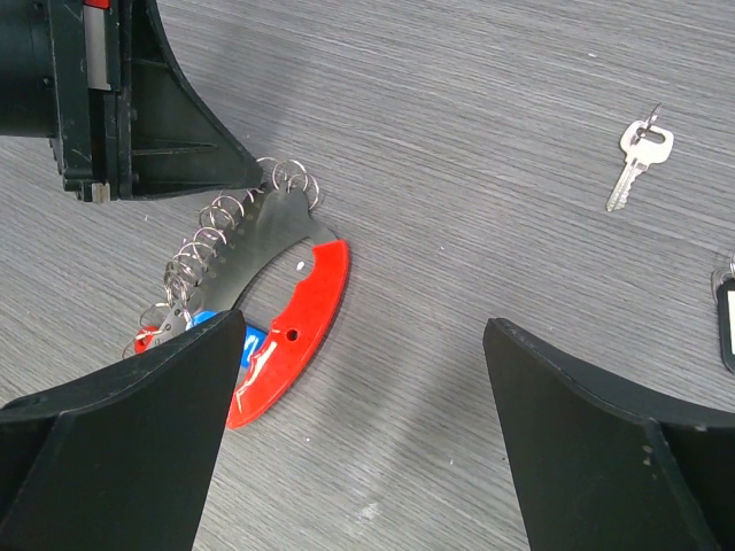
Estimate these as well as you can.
### To place the silver key at [644, 152] at the blue tag at [258, 335], which direction across the image would it travel, left or right?
left

### In camera terms, the target is the red curved tag at [296, 332]: what left/right, up/down and forward/back move should the silver key at [644, 152] make to get there? Use millimeters. Count left and up and forward as positive.
[184, -96, 12]

### Moving the silver key at [644, 152] toward the blue tag at [258, 335]: up or down, as seen in the picture?
down

